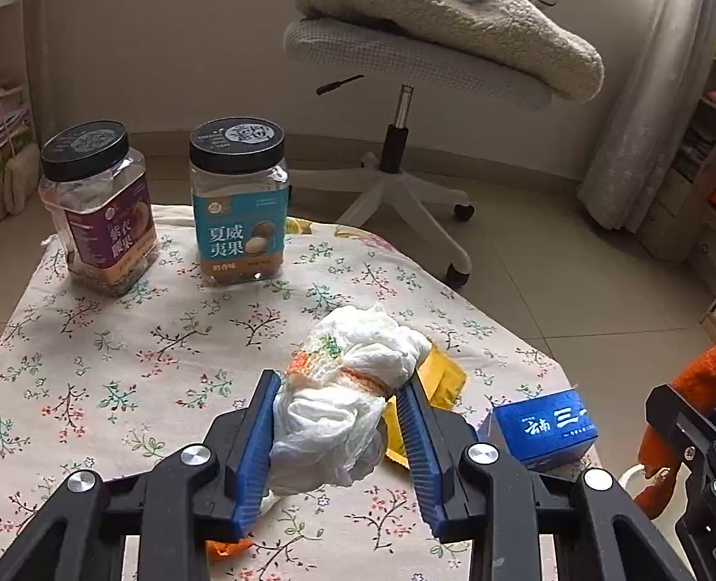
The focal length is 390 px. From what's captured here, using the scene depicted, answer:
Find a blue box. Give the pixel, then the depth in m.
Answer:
[548, 427], 0.301 m

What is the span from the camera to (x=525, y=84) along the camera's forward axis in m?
0.545

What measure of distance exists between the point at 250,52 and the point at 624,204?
1.396 meters

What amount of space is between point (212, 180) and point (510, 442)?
340mm

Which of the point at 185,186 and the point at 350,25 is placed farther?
the point at 185,186

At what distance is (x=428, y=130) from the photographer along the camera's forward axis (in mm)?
1258

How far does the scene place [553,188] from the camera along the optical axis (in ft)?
4.722

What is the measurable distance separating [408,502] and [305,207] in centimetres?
87.2

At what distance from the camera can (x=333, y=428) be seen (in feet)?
0.300

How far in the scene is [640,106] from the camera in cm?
98.4

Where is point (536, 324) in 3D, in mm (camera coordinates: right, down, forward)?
(427, 81, 866)

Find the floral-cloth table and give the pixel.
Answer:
(125, 373)

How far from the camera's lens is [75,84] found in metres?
0.893

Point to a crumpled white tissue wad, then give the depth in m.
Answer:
(348, 403), 0.097 m

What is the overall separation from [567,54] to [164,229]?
0.672 m

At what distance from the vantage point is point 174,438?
0.278m

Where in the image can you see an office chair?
(411, 57)

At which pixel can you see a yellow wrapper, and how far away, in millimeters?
[441, 380], 350 millimeters

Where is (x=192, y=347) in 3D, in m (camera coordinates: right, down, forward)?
(-0.155, 0.054, 0.344)

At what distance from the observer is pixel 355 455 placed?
0.095 metres

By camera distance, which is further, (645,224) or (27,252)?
(645,224)

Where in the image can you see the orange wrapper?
[706,370]

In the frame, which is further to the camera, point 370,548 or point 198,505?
point 370,548
